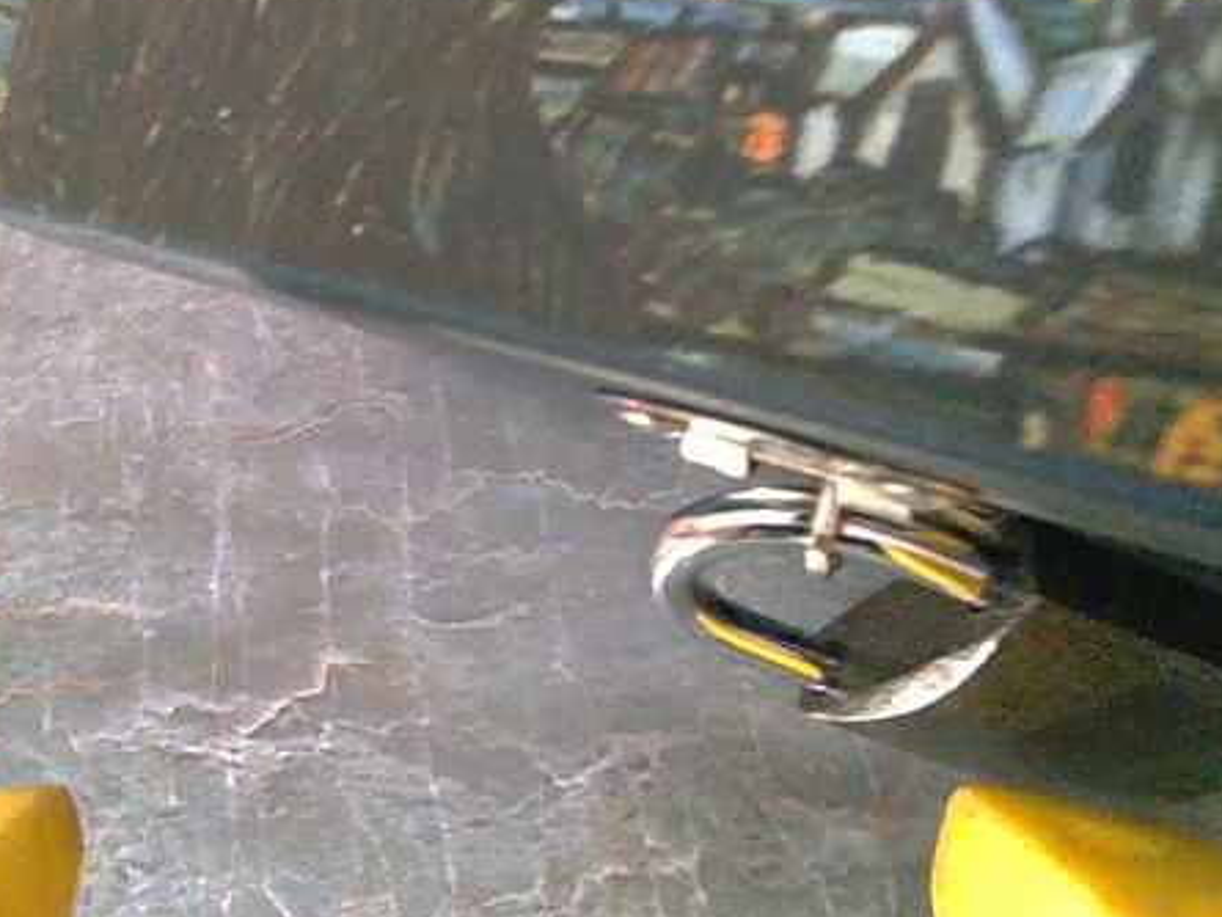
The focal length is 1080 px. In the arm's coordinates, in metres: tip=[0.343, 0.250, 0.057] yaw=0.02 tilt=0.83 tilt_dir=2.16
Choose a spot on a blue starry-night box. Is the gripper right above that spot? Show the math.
Blue starry-night box: pixel (716, 89)
Where the gripper would land: (680, 795)
Gap right in the picture ~ 0.034 m
Gap up in the picture ~ 0.043 m
Picture right, in the arm's axes = (cos(yaw), sin(yaw)) = (cos(0.02), sin(0.02)) = (1.000, 0.020)
Picture up, in the arm's axes = (-sin(yaw), cos(yaw)) = (-0.020, 1.000)
Move = gap right * picture right + gap up * picture up = 0.034 * (1.000, 0.020) + 0.043 * (-0.020, 1.000) = (0.033, 0.044) m
Target = tip + move = (0.343, 0.250) + (0.033, 0.044) = (0.376, 0.294) m
Length of the move = sqrt(0.033**2 + 0.044**2) = 0.055 m
Lined up (within 0.02 m)? 0.055 >= 0.02, so no
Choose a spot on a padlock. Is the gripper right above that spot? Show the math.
Padlock: pixel (1063, 667)
Where the gripper would land: (680, 795)
Gap right in the picture ~ 0.044 m
Gap up in the picture ~ 0.014 m
Picture right, in the arm's axes = (cos(yaw), sin(yaw)) = (cos(0.02), sin(0.02)) = (1.000, 0.020)
Picture up, in the arm's axes = (-sin(yaw), cos(yaw)) = (-0.020, 1.000)
Move = gap right * picture right + gap up * picture up = 0.044 * (1.000, 0.020) + 0.014 * (-0.020, 1.000) = (0.044, 0.015) m
Target = tip + move = (0.343, 0.250) + (0.044, 0.015) = (0.387, 0.265) m
Length of the move = sqrt(0.044**2 + 0.015**2) = 0.046 m
Lined up (within 0.02 m)? 0.046 >= 0.02, so no
